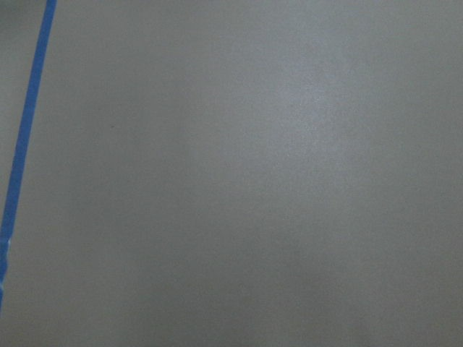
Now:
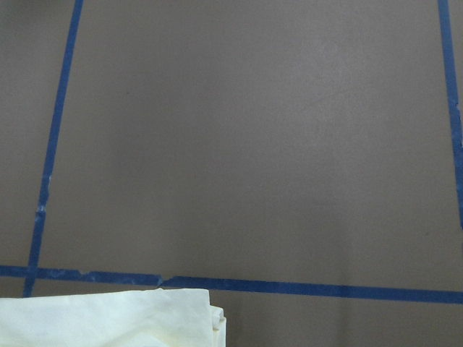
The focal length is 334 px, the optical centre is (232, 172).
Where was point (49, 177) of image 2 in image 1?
[8, 241]
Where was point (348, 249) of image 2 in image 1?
[413, 316]
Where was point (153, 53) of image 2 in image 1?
[144, 77]
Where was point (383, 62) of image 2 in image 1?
[420, 81]
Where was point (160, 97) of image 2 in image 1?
[154, 130]
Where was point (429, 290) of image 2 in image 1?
out of view
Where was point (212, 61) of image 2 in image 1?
[217, 85]
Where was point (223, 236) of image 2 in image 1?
[250, 309]
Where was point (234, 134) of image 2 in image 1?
[253, 173]
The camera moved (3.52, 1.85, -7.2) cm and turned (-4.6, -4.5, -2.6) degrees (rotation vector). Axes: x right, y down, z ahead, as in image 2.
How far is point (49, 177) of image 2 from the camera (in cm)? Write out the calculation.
In image 1: (8, 241)
Lens distortion: small
With the camera's turn undone = (8, 241) rotated by (4.6, 4.5, 2.6) degrees = (44, 202)
Parallax in y = 202 - 177 = 25 px
Pixels from centre = 202 - 172 = 30 px
Depth = (focal length · move down - pixels from centre · move ahead) / parallax = (334 · 1.85 - 30 · (-7.2)) / 25 = (617.9 - (-216)) / 25 = 833.9 / 25 = 33.4 cm
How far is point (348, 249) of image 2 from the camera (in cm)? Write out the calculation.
In image 1: (413, 316)
Lens distortion: small
With the camera's turn undone = (413, 316) rotated by (4.6, 4.5, 2.6) degrees = (436, 300)
Parallax in x = 436 - 348 = 88 px
Pixels from centre = 436 - 232 = 204 px
Depth = (focal length · move right - pixels from centre · move ahead) / parallax = (334 · 3.52 - 204 · (-7.2)) / 88 = (1175.68 - (-1468.8)) / 88 = 2644.48 / 88 = 30.1 cm
